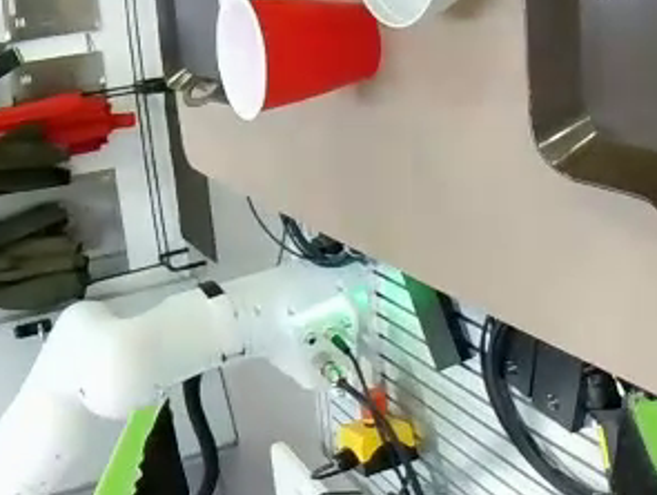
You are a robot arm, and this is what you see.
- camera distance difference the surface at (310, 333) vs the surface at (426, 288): 0.17 metres
